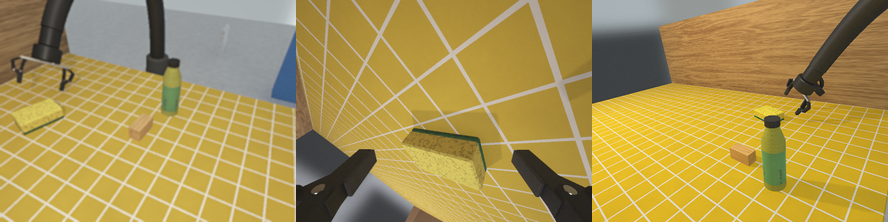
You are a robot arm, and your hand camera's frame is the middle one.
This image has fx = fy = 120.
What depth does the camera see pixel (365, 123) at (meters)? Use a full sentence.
The range from the camera to pixel (365, 123) is 0.279 m.
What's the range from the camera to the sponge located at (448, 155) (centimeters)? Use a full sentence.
Seen from the camera, the sponge located at (448, 155) lies at a depth of 13.1 cm.
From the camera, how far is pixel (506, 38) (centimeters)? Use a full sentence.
Along the camera's viewing axis, pixel (506, 38) is 7.1 cm out.
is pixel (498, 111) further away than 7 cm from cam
yep
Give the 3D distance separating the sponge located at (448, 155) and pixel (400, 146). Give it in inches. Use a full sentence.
The straight-line distance between the sponge located at (448, 155) and pixel (400, 146) is 6.8 in.
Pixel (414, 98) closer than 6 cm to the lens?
nope
